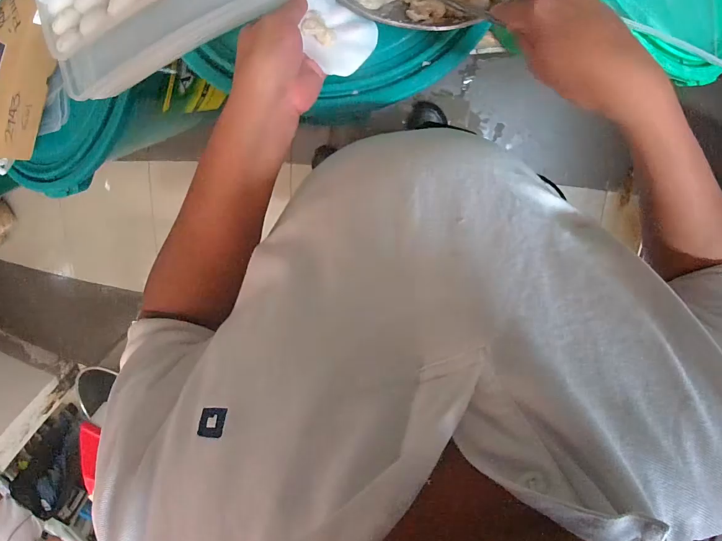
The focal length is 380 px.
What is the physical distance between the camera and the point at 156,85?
473 millimetres

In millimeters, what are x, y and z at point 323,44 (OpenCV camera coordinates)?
(-36, -212, 314)

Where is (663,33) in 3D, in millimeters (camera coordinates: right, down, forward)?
(424, -307, 321)

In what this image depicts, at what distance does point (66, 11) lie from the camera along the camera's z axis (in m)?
0.25

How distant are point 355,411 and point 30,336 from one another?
2829mm

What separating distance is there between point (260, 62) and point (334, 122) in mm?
179

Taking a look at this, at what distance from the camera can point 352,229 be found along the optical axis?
242mm

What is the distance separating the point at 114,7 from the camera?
259 millimetres

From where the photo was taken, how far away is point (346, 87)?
396mm

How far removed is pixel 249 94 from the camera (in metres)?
0.26

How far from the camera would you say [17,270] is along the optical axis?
65.86 inches

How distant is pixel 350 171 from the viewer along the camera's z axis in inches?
11.35

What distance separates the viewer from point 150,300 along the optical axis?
307 millimetres

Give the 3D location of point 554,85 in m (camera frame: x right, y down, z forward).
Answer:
(0.136, -0.124, 0.217)

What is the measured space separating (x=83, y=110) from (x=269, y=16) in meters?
0.37
